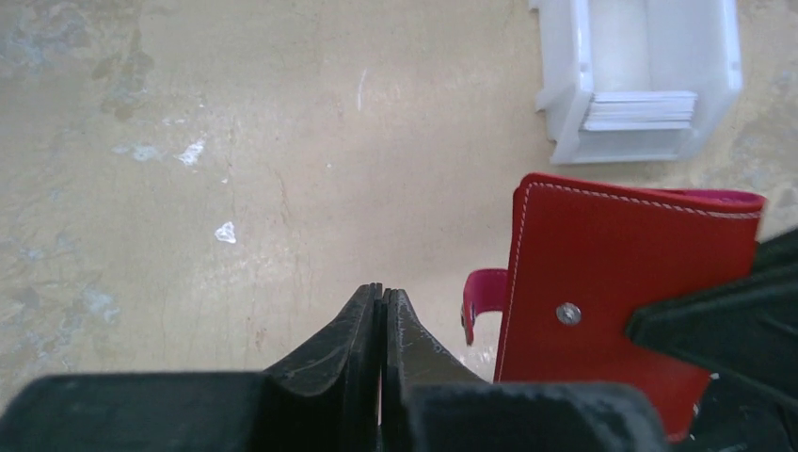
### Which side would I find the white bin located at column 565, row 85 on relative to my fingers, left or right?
right

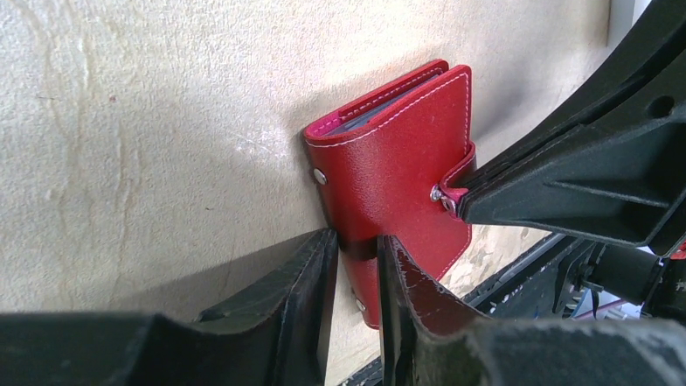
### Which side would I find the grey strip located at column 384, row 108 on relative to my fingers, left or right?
right

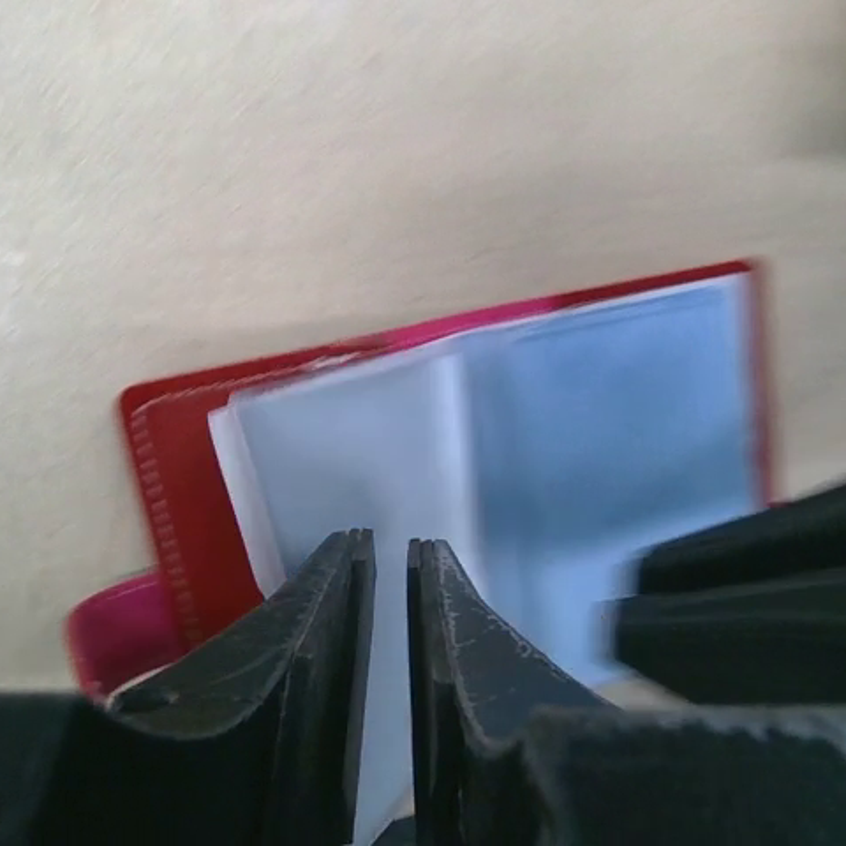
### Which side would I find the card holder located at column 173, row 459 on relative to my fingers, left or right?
left

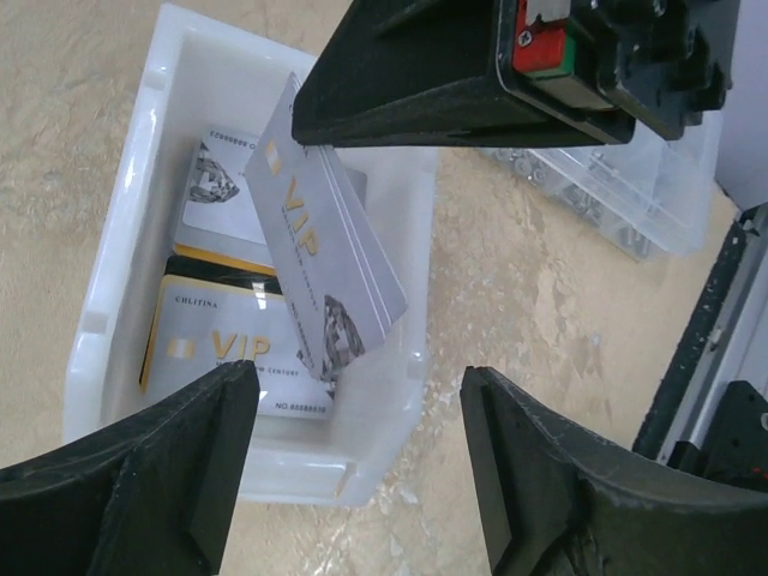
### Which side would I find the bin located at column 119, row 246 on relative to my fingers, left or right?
left

